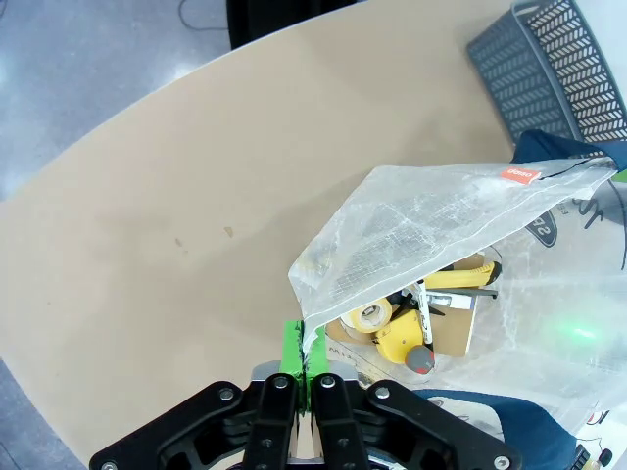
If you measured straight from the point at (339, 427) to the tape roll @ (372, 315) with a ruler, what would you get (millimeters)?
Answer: My estimate is 282 mm.
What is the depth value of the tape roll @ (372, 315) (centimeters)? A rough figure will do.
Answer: Roughly 36 cm.
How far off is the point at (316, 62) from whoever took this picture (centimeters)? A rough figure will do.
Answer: 39 cm or so.
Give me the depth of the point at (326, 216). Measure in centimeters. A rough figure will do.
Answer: Close to 42 cm.
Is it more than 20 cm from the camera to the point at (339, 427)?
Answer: no
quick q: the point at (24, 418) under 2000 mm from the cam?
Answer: yes
